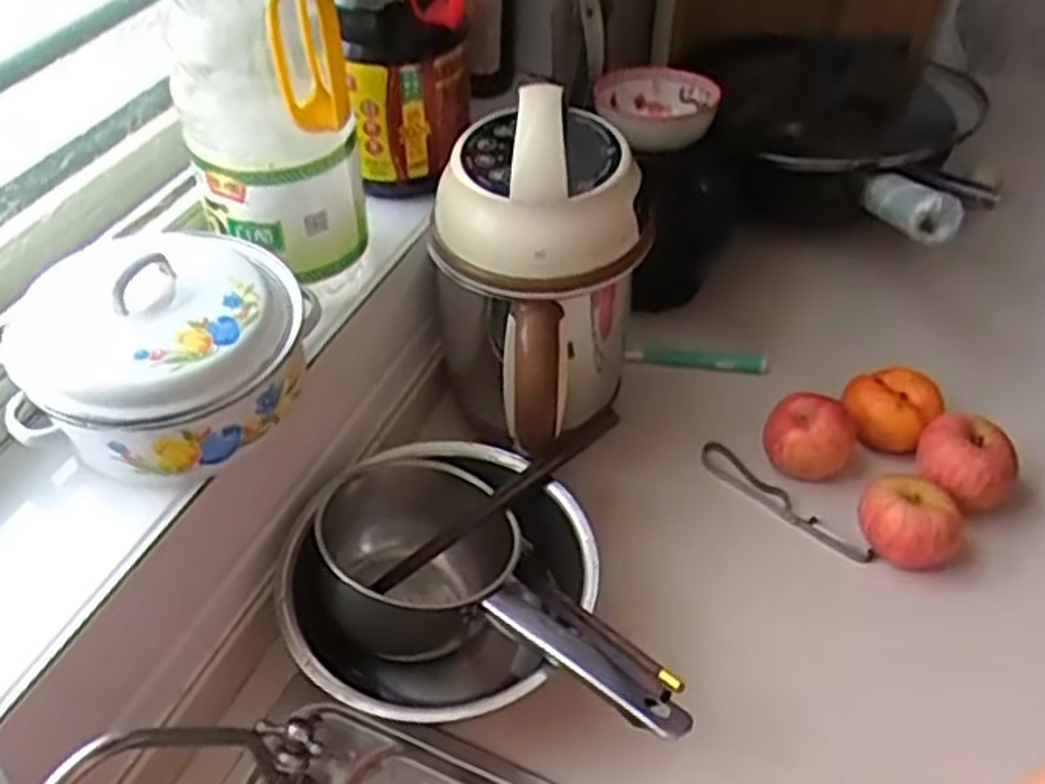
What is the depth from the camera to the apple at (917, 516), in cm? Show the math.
Opposite edges: (858, 520), (965, 520)
Physical size across the line of sight: about 8.4 cm
Size in pixels = 965 - 858 = 107 px
Focal length: about 890 px
Distance from the camera = focal length * physical size / size in pixels = 890 * 8.4 / 107 = 69.9 cm
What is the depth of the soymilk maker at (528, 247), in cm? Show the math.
Opposite edges: (563, 88), (487, 434)
Physical size across the line of sight: about 27.4 cm
Size in pixels = sqrt((563 - 487)^2 + (434 - 88)^2) = 354 px
Distance from the camera = focal length * physical size / size in pixels = 890 * 27.4 / 354 = 68.9 cm
